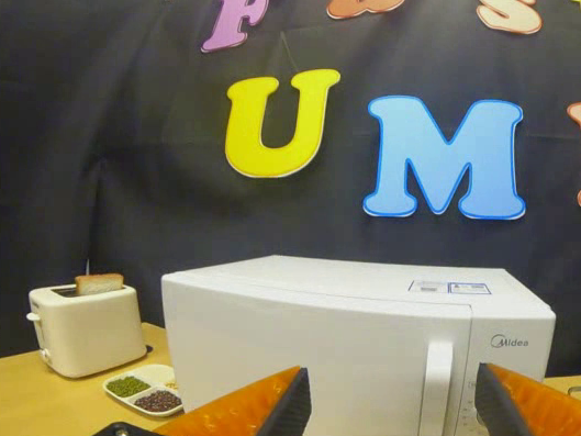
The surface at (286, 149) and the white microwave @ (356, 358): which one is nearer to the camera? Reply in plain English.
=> Between the surface at (286, 149) and the white microwave @ (356, 358), the lens is nearest to the white microwave @ (356, 358).
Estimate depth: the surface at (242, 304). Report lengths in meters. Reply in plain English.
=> Seen from the camera, the surface at (242, 304) lies at a depth of 0.327 meters.
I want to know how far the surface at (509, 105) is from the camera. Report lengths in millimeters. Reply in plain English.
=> The surface at (509, 105) sits 635 millimeters from the camera.
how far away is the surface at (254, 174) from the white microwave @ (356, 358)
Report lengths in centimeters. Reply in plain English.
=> Between the white microwave @ (356, 358) and the surface at (254, 174), the distance is 64.2 centimeters.
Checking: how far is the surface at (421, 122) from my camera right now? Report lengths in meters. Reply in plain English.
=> The surface at (421, 122) is at a depth of 0.705 meters.
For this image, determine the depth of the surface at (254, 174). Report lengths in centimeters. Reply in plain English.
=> The surface at (254, 174) is at a depth of 85.2 centimeters.
